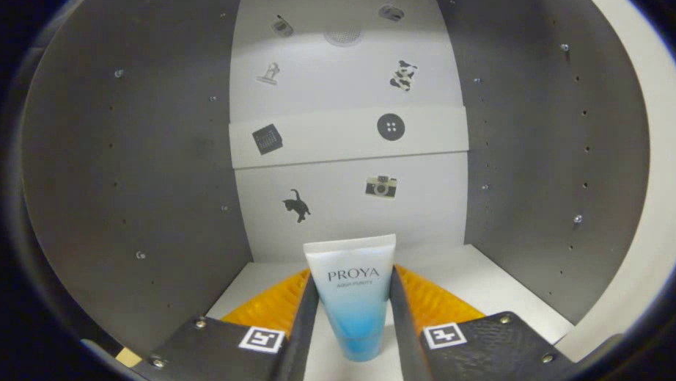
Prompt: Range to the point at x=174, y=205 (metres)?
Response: 0.191 m

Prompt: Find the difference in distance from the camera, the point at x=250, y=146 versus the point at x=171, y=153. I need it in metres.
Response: 0.131 m

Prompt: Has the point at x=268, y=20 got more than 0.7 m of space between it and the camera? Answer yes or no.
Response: no

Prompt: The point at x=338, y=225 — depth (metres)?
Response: 0.337 m

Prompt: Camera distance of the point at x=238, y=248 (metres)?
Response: 0.314 m

